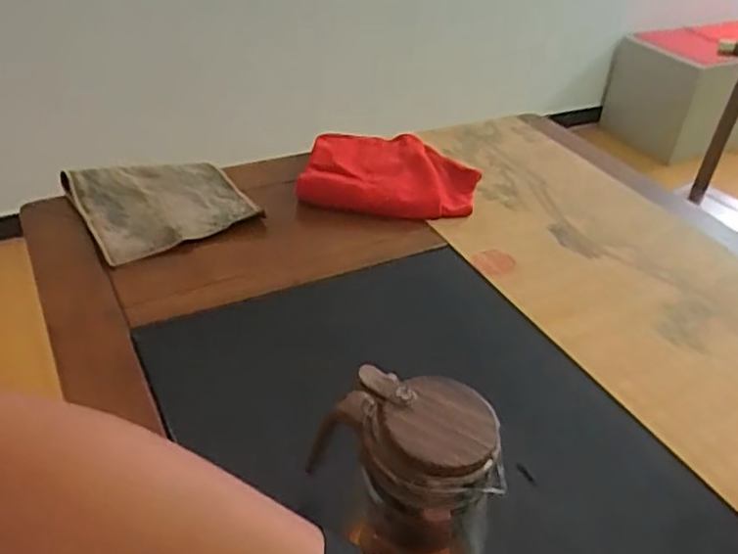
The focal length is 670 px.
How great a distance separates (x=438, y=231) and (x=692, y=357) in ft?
1.008

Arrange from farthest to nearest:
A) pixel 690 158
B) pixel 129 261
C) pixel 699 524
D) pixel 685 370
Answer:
pixel 690 158 > pixel 129 261 > pixel 685 370 > pixel 699 524

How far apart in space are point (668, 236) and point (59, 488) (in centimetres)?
75.2

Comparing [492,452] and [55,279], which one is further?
[55,279]

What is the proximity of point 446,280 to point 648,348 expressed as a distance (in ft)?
0.696

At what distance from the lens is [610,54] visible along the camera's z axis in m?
2.638

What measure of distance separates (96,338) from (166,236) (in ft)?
0.500

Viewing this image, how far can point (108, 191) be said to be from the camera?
81.8 centimetres

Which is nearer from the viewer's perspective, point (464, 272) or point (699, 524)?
point (699, 524)

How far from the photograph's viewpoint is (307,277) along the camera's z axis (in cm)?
71.0

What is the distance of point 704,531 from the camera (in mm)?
504

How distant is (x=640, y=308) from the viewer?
69.9cm

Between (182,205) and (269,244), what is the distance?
0.438ft

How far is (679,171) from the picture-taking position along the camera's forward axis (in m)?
2.563

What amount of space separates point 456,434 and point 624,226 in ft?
1.775

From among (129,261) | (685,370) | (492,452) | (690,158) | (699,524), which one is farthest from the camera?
(690,158)

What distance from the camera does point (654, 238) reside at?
0.810m

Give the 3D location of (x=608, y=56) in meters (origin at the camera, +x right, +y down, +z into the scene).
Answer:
(0.942, -0.869, 2.641)

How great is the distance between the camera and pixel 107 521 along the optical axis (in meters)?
0.268

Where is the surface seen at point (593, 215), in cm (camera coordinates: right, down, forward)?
(28.2, -7.7, 84.2)

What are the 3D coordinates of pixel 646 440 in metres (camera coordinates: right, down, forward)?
(0.232, 0.137, 0.562)

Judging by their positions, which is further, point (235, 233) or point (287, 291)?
point (235, 233)

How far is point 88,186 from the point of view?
797mm
